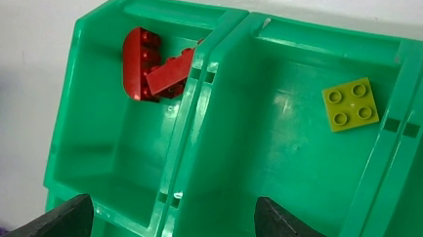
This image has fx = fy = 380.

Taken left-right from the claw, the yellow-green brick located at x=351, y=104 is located 12 cm right.
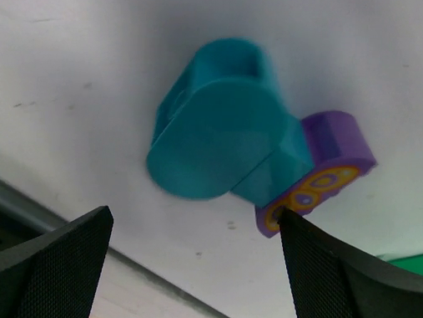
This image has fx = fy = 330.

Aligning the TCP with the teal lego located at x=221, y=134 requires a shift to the right.
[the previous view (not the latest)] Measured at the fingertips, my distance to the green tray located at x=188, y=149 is 11 cm.
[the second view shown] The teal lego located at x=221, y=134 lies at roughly 12 cm from the camera.
